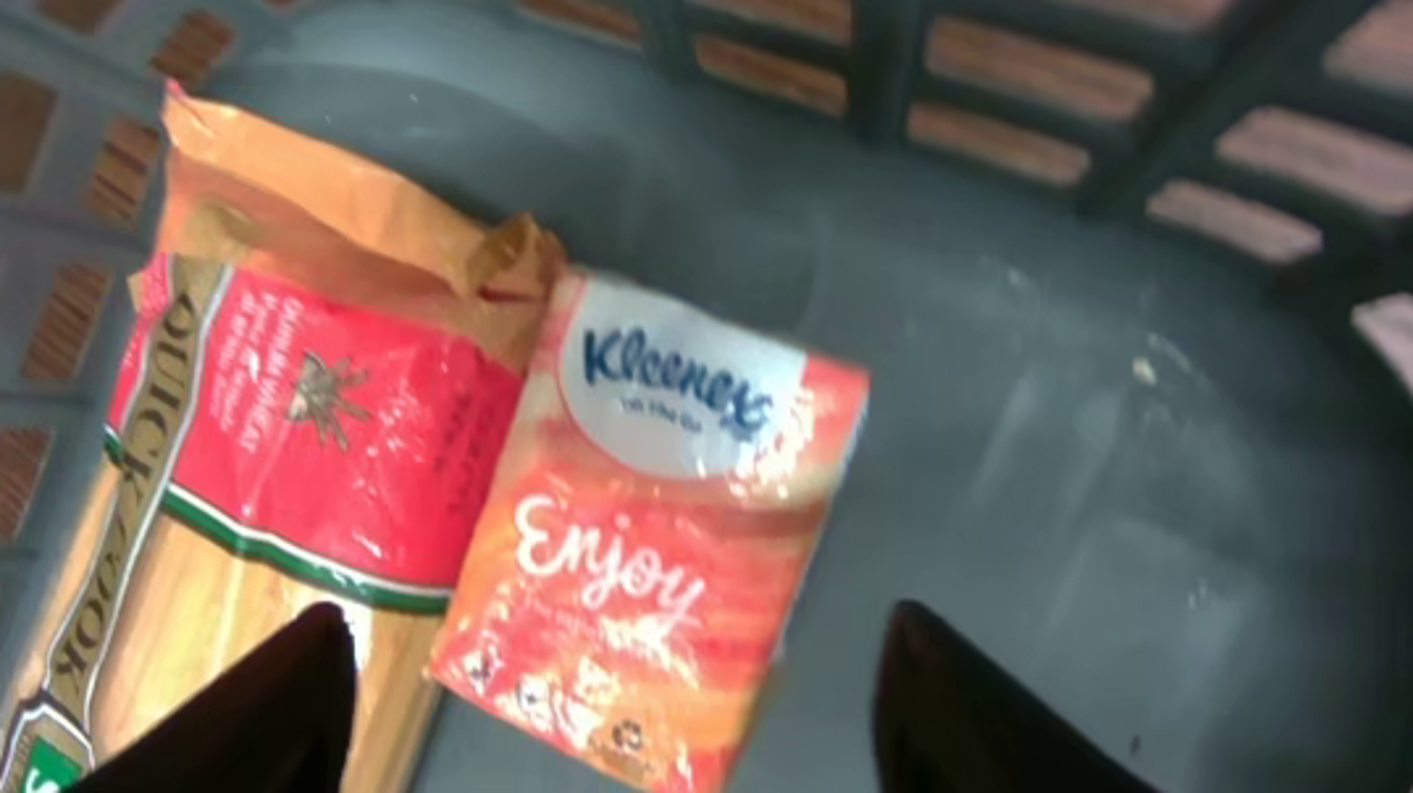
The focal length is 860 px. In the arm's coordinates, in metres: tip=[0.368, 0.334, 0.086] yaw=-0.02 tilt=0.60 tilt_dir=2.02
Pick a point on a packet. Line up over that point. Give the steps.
Packet: pixel (689, 424)
Going straight down, the gripper lands at: (679, 575)
Error right in the picture ~ 0.001 m
Error up in the picture ~ 0.025 m
Picture right, in the arm's axes = (cos(yaw), sin(yaw)) = (cos(-0.02), sin(-0.02)) = (1.000, -0.020)
Picture up, in the arm's axes = (-sin(yaw), cos(yaw)) = (0.020, 1.000)
Move = error right * picture right + error up * picture up = 0.001 * (1.000, -0.020) + 0.025 * (0.020, 1.000) = (0.002, 0.025) m
Target = tip + move = (0.368, 0.334) + (0.002, 0.025) = (0.370, 0.359) m
Distance to move = sqrt(0.002**2 + 0.025**2) = 0.025 m
Lined up before the move (within 0.02 m)? 0.025 >= 0.02, so no
